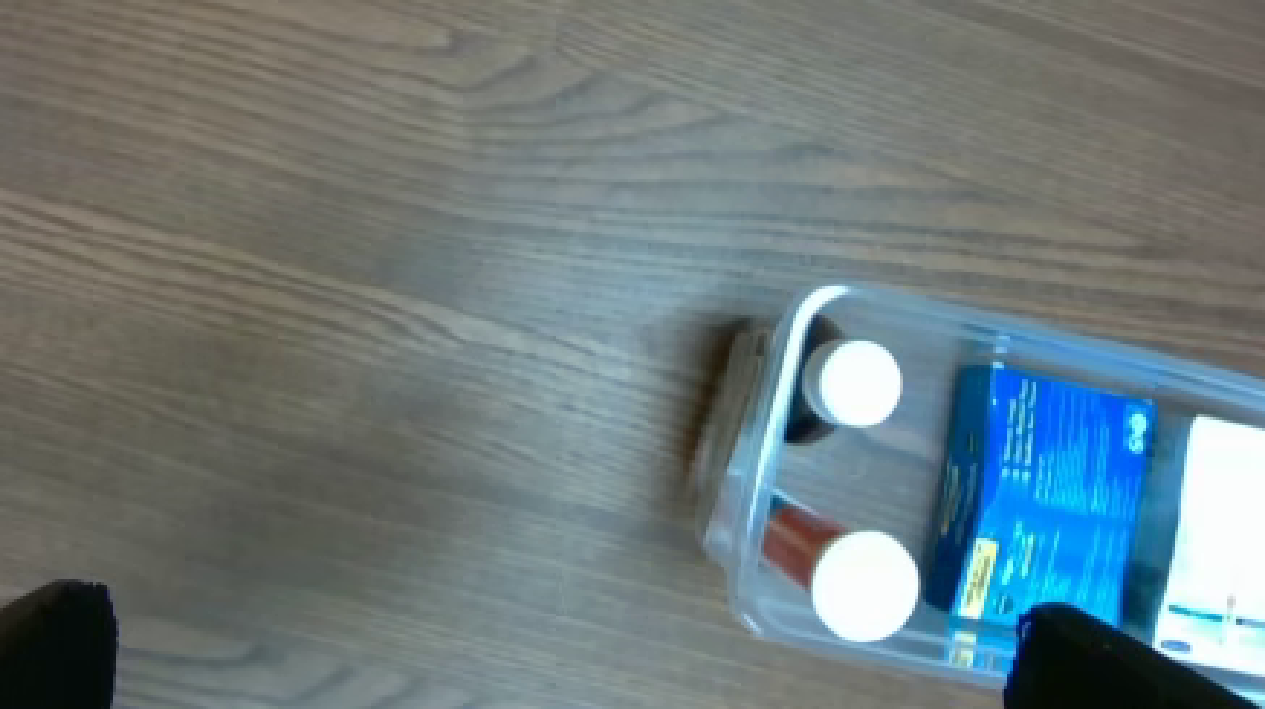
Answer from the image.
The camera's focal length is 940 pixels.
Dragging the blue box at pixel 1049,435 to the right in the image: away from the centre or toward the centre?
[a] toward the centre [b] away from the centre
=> [b]
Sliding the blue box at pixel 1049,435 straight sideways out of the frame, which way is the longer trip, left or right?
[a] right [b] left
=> [b]
